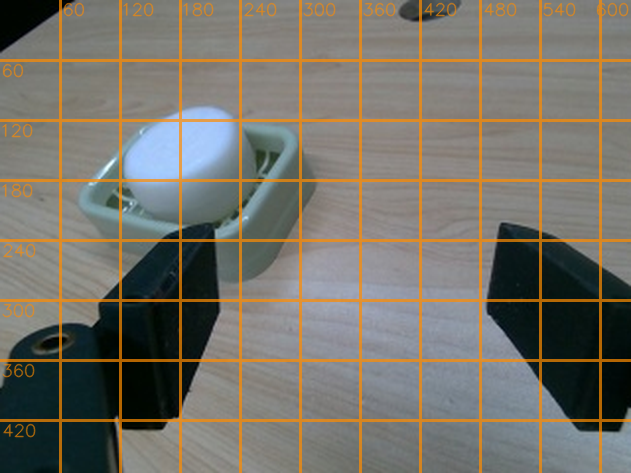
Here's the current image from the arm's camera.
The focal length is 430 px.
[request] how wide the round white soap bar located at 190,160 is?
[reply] 63 mm
